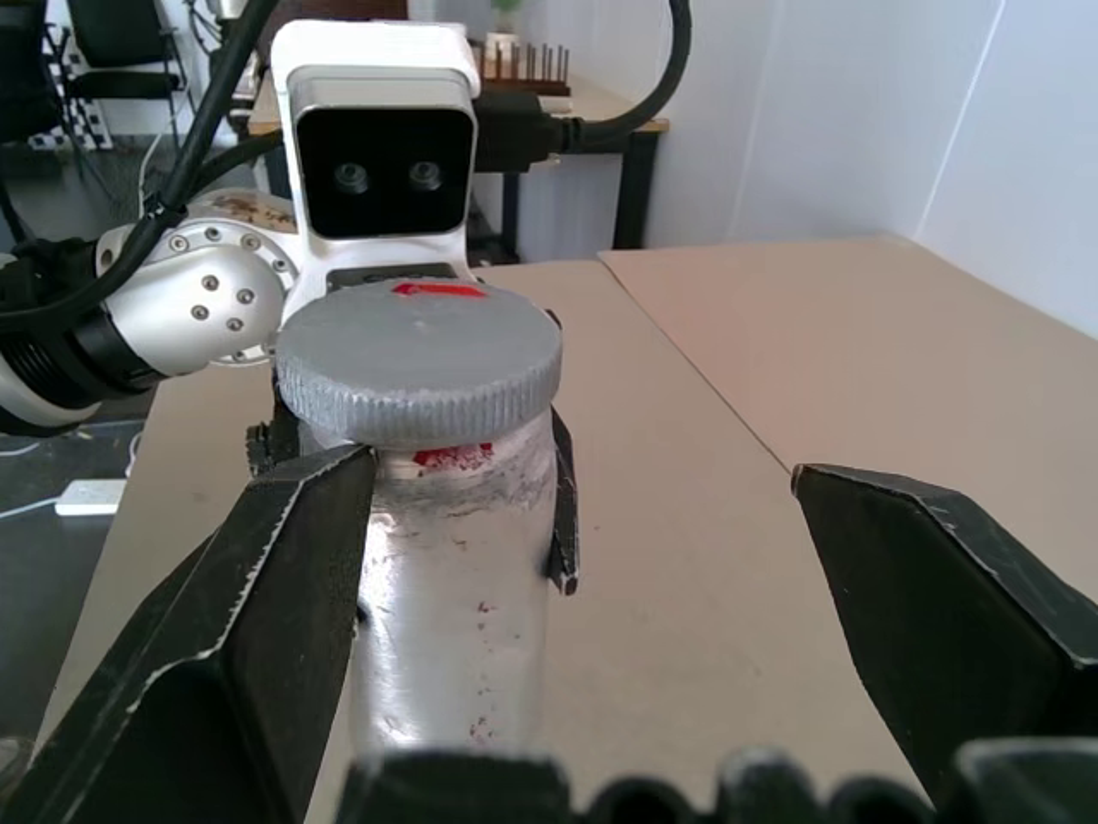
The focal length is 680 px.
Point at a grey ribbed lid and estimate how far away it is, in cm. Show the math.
Pixel: (395, 364)
Endpoints: (277, 364), (560, 364)
Size in pixels = 560 - 277 = 283 px
Actual size: about 4.6 cm
Distance from the camera = focal length * actual size / size in pixels = 680 * 4.6 / 283 = 11.1 cm
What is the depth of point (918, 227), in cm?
83.0
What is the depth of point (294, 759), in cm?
6.8
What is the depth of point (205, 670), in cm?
5.6
